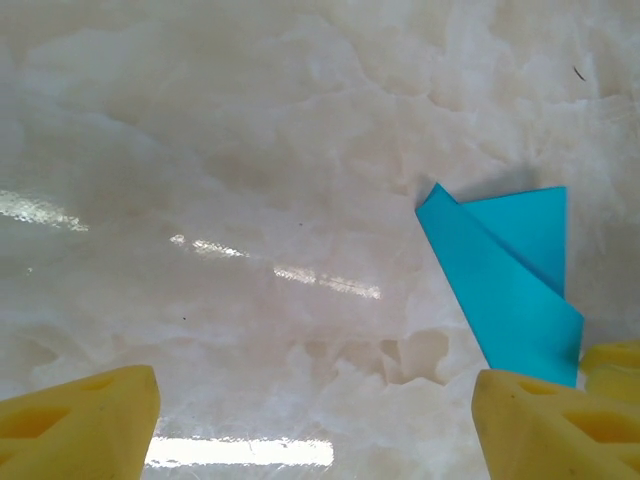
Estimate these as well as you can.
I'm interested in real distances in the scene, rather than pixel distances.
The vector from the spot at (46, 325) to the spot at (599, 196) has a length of 11.0 inches.
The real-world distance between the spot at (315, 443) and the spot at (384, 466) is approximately 1.6 inches.
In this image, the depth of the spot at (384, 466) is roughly 7.1 inches.
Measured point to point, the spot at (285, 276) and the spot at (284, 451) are 2.9 inches apart.
